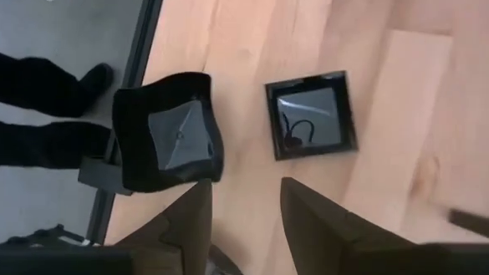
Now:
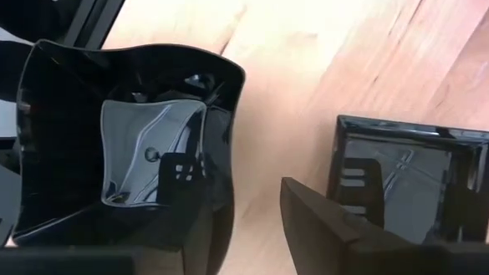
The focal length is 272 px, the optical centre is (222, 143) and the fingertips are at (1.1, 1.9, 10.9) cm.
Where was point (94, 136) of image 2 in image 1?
[149, 133]
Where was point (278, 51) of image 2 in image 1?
[231, 62]
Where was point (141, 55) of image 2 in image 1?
[163, 84]
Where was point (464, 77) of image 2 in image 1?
[331, 46]
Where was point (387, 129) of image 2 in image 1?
[293, 85]
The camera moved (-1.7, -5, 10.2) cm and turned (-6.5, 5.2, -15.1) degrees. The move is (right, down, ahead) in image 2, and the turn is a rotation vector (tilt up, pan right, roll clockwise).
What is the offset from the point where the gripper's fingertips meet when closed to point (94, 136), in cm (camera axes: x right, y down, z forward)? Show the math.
In image 1: (149, 133)
Lens distortion: small
Corrected for the turn = (149, 133) rotated by (6.5, -5.2, 15.1) degrees = (130, 78)
Disparity in y = 78 − 136 = -58 px
Pixels from centre = 78 − 143 = -65 px
Depth = (focal length × move down − pixels from centre × move ahead) ÷ disparity = (272 × (-5) − (-65) × 10.2) ÷ (-58) = (-1360 − (-663)) ÷ (-58) = -697 ÷ (-58) = 12.0 cm
Right of the camera = (x − centre x) × depth ÷ focal length = (94 − 222) × 12.0 ÷ 272 = -5.6 cm
Down from the camera = (y − centre y) × depth ÷ focal length = (136 − 143) × 12.0 ÷ 272 = -0.3 cm
From the fingertips = (right, down, depth) − fingertips = (-5.6, -0.3, 12.0) − (1.1, 1.9, 10.9) = (-6.7, -2.2, 1.1) cm
Is that point where the fingertips would close? no
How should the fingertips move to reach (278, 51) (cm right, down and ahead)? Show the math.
In image 1: (231, 62)
Lens distortion: small
Corrected for the turn = (231, 62) rotated by (6.5, -5.2, 15.1) degrees = (232, 30)
Disparity in x = 232 − 278 = -46 px
Pixels from centre = 232 − 222 = 10 px
Depth = (focal length × move right − pixels from centre × move ahead) ÷ disparity = (272 × (-1.7) − 10 × 10.2) ÷ (-46) = (-462.4 − 102) ÷ (-46) = -564.4 ÷ (-46) = 12.3 cm
Right of the camera = (x − centre x) × depth ÷ focal length = (278 − 222) × 12.3 ÷ 272 = 2.5 cm
Down from the camera = (y − centre y) × depth ÷ focal length = (51 − 143) × 12.3 ÷ 272 = -4.2 cm
From the fingertips = (right, down, depth) − fingertips = (2.5, -4.2, 12.3) − (1.1, 1.9, 10.9) = (1.4, -6.1, 1.4) cm
Is that point where the fingertips would close? no
